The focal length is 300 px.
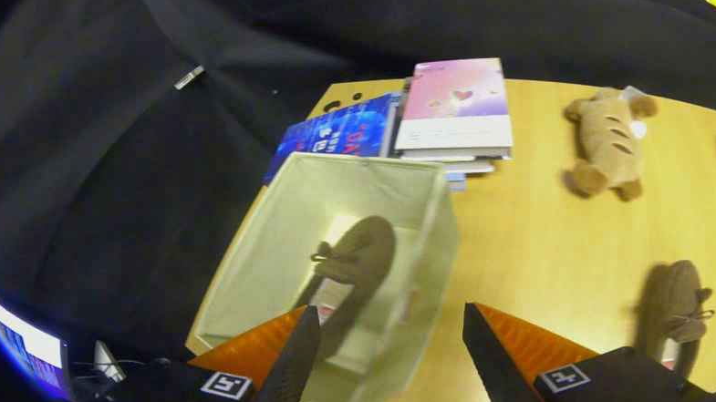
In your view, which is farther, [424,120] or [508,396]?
[424,120]

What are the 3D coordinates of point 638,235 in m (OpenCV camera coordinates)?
(0.377, 0.060, 0.269)

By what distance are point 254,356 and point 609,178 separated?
1.407 ft

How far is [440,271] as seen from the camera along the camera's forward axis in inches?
12.29

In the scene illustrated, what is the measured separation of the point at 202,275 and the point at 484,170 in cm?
90.6

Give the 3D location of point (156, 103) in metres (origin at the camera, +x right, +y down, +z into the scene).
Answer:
(-0.607, -0.316, 0.692)

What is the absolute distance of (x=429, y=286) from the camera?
0.932 feet

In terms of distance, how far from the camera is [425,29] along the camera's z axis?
53.3 centimetres

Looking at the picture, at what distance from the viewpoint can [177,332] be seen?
790 mm

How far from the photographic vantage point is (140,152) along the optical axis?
0.689 metres

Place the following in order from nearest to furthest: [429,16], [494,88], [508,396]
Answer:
[508,396], [494,88], [429,16]

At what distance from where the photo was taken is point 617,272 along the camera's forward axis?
267 mm

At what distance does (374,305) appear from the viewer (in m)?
0.382

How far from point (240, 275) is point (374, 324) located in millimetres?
187

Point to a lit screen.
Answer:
(24, 348)

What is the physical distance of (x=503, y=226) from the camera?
0.377 metres

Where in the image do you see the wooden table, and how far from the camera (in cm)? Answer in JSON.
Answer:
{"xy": [557, 252], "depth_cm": 32.3}

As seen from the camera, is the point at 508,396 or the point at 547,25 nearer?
the point at 508,396

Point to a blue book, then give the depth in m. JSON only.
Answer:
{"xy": [338, 134], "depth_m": 0.515}

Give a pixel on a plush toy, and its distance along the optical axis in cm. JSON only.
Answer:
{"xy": [607, 141], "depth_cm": 30.0}

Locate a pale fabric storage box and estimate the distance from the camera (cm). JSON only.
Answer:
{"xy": [430, 262], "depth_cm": 27.0}

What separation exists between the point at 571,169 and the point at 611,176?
85 millimetres
